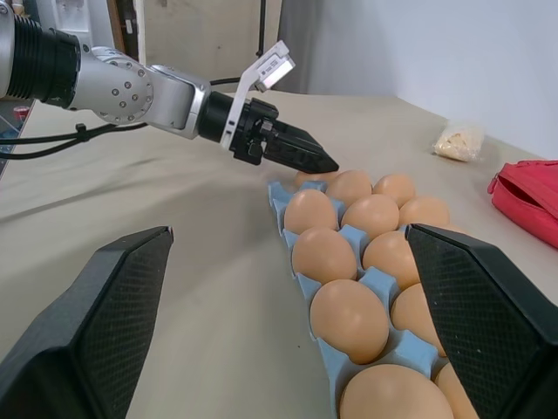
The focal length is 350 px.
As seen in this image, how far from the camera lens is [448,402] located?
153mm

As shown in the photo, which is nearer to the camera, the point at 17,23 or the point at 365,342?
the point at 365,342

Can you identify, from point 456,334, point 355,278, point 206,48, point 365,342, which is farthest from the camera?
point 206,48

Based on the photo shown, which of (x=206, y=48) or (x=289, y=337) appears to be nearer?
(x=289, y=337)

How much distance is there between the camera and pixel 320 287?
0.214 metres

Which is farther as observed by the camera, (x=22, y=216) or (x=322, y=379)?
(x=22, y=216)

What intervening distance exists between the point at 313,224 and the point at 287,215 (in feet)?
0.073

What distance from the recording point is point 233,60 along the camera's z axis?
38.37 inches

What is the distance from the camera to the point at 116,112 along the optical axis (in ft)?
0.951

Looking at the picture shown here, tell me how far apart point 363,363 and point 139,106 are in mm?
262

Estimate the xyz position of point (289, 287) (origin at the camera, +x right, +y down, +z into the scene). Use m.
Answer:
(0.010, 0.058, 0.253)

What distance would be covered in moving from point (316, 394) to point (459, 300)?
134 mm

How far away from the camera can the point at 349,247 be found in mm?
237

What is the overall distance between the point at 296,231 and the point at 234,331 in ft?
0.294

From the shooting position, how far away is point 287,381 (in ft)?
0.616

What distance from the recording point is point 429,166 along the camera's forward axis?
0.510 meters

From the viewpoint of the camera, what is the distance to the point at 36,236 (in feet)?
0.876

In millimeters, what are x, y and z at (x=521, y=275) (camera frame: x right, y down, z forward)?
(49, 13, 68)

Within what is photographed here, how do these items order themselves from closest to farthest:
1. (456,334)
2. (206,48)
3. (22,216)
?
(456,334)
(22,216)
(206,48)

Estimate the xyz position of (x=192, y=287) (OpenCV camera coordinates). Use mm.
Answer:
(-58, 55, 239)

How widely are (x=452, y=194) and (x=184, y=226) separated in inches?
13.06

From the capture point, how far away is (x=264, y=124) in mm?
327
